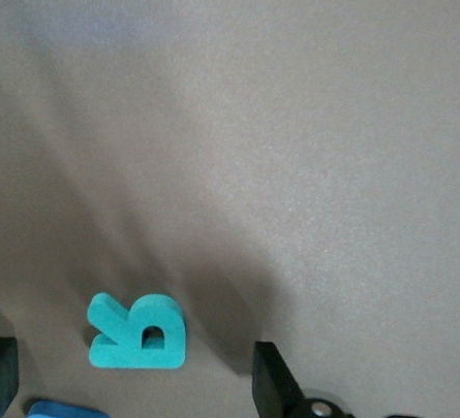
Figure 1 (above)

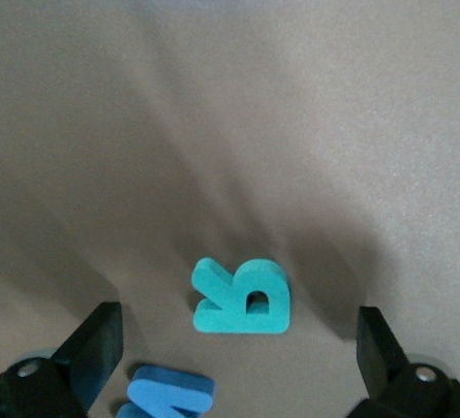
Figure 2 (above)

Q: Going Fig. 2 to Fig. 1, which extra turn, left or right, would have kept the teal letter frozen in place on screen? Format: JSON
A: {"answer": "left"}
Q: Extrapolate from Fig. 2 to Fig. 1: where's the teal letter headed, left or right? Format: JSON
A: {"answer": "left"}
